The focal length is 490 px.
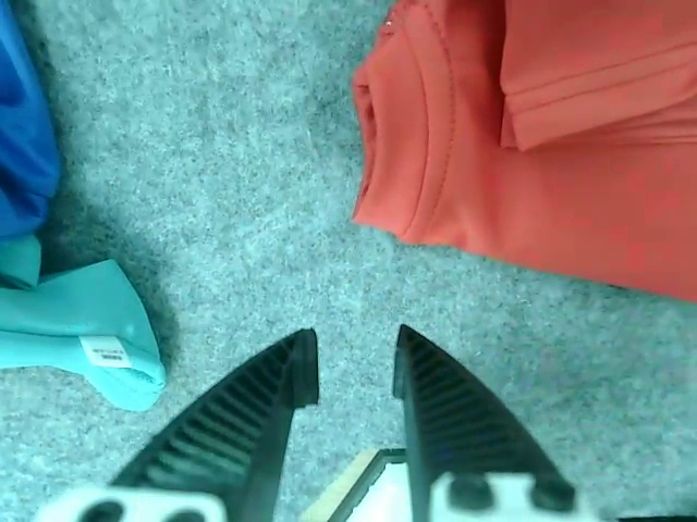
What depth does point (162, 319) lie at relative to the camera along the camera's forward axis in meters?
0.199

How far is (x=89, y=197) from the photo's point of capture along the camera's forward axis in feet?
0.590

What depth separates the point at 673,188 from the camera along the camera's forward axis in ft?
0.546

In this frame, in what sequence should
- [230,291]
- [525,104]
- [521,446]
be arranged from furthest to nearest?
[230,291], [525,104], [521,446]

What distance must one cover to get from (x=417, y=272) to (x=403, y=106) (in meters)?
0.071

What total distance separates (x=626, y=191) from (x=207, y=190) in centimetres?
14.6

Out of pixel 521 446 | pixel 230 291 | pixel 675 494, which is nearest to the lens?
pixel 521 446

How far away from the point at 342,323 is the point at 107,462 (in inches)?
5.13

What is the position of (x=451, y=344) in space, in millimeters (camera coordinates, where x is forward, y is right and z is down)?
(205, 44, 34)

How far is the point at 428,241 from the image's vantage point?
6.67 inches

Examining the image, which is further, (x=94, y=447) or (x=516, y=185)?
(x=94, y=447)

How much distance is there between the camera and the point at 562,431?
8.80 inches

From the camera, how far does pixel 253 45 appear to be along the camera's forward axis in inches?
6.35

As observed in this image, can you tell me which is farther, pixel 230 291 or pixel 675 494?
pixel 675 494

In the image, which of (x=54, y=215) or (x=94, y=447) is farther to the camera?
(x=94, y=447)

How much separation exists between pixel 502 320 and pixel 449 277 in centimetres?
3.0

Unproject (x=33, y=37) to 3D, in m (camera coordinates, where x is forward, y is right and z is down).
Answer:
(0.159, -0.102, -0.073)

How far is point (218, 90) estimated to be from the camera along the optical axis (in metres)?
0.166

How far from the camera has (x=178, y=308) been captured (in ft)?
0.647

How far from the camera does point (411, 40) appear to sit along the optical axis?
0.453ft

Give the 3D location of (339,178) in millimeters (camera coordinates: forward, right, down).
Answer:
(179, -3, -31)

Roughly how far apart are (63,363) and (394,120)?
12.7cm

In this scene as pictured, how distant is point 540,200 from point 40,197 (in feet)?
0.559
